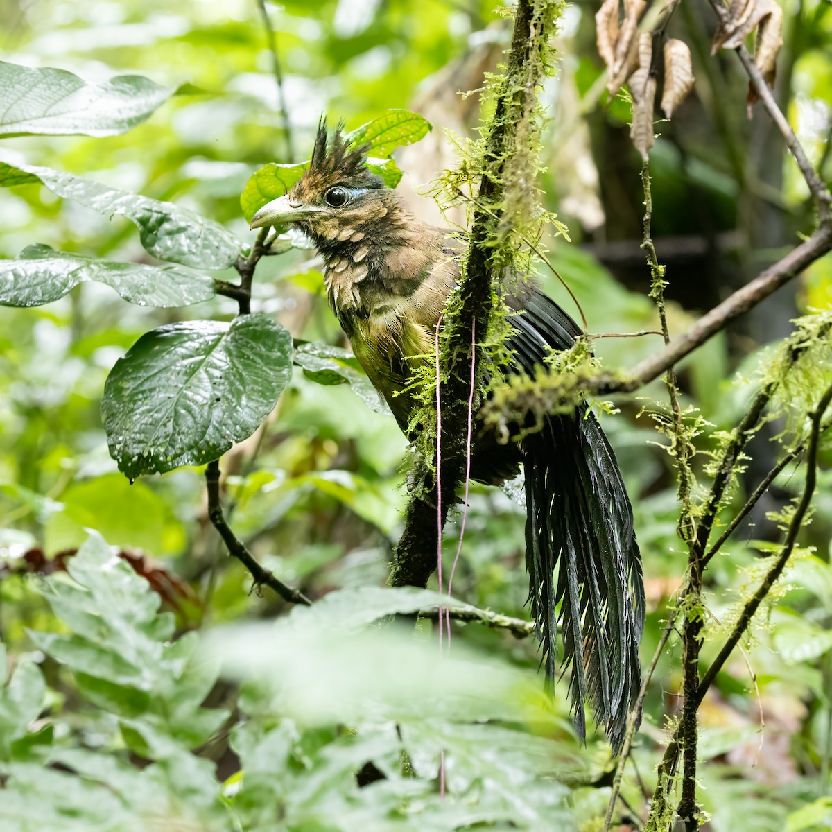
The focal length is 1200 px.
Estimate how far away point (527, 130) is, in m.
0.641
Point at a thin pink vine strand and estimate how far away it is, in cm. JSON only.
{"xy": [438, 507], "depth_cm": 67.7}
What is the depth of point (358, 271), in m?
0.892
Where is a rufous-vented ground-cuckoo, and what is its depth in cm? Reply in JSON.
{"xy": [556, 456], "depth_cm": 83.6}
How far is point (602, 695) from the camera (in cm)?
74.6
